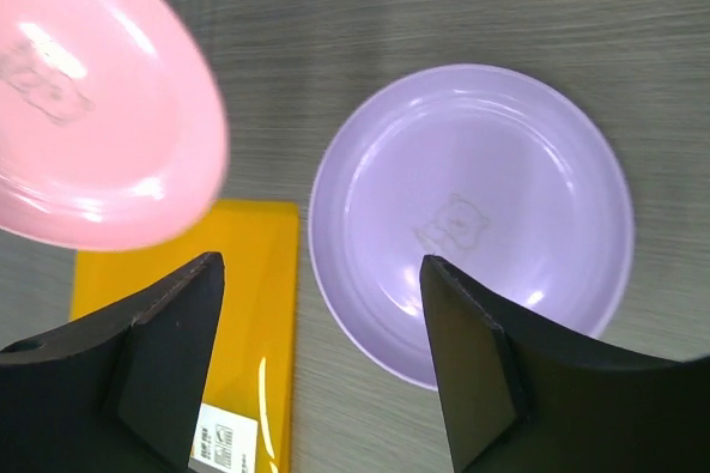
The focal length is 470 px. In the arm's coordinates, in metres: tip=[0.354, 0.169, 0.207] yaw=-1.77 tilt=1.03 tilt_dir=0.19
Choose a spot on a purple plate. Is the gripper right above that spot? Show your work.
Purple plate: pixel (471, 218)
Going straight down, the gripper lands at: (468, 244)
Offset right in the picture ~ 0.002 m
Offset up in the picture ~ 0.017 m
Picture right, in the arm's axes = (cos(yaw), sin(yaw)) = (cos(-1.77), sin(-1.77)) = (-0.198, -0.980)
Picture up, in the arm's axes = (-sin(yaw), cos(yaw)) = (0.980, -0.198)
Move = offset right * picture right + offset up * picture up = 0.002 * (-0.198, -0.980) + 0.017 * (0.980, -0.198) = (0.016, -0.005) m
New position = tip + move = (0.354, 0.169) + (0.016, -0.005) = (0.370, 0.164) m
Distance to move = sqrt(0.016**2 + (-0.005)**2) = 0.017 m
Lined up (within 0.02 m)? 0.017 < 0.02, so yes
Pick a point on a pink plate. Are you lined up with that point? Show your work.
Pink plate: pixel (64, 86)
Going straight down, the gripper lands at: (468, 244)
Offset right in the picture ~ -0.157 m
Offset up in the picture ~ 0.081 m
Picture right, in the arm's axes = (cos(yaw), sin(yaw)) = (cos(-1.77), sin(-1.77)) = (-0.198, -0.980)
Picture up, in the arm's axes = (-sin(yaw), cos(yaw)) = (0.980, -0.198)
Move = offset right * picture right + offset up * picture up = -0.157 * (-0.198, -0.980) + 0.081 * (0.980, -0.198) = (0.110, 0.138) m
New position = tip + move = (0.354, 0.169) + (0.110, 0.138) = (0.464, 0.307) m
Distance to move = sqrt(0.110**2 + 0.138**2) = 0.176 m
Lined up (within 0.02 m)? 0.176 >= 0.02, so no
